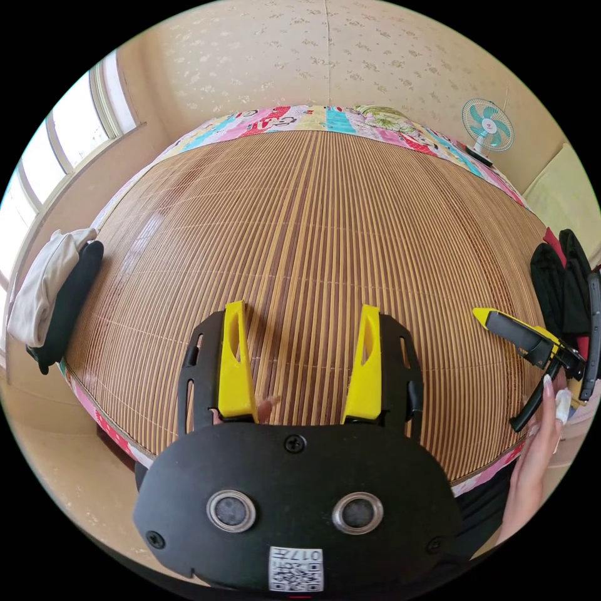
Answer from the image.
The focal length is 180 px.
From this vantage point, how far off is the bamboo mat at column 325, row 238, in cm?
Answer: 17.7 cm.
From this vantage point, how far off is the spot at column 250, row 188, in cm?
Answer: 22.4 cm.
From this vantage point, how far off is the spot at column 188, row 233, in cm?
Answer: 19.1 cm.
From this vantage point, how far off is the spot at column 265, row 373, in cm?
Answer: 12.5 cm.
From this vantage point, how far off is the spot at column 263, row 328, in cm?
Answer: 13.9 cm.
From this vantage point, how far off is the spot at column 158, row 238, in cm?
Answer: 19.5 cm.
